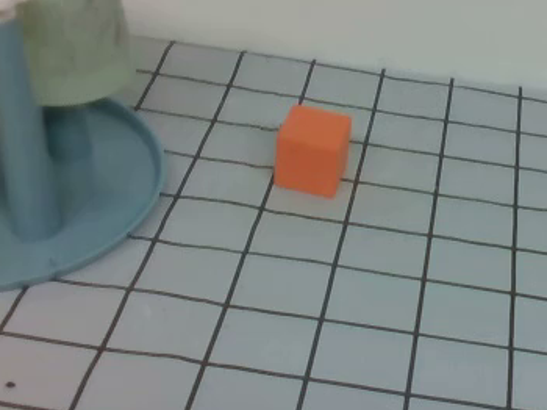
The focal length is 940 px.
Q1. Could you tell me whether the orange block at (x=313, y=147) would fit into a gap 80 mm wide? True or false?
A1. True.

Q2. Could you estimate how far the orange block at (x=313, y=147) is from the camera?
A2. 54.3 cm.

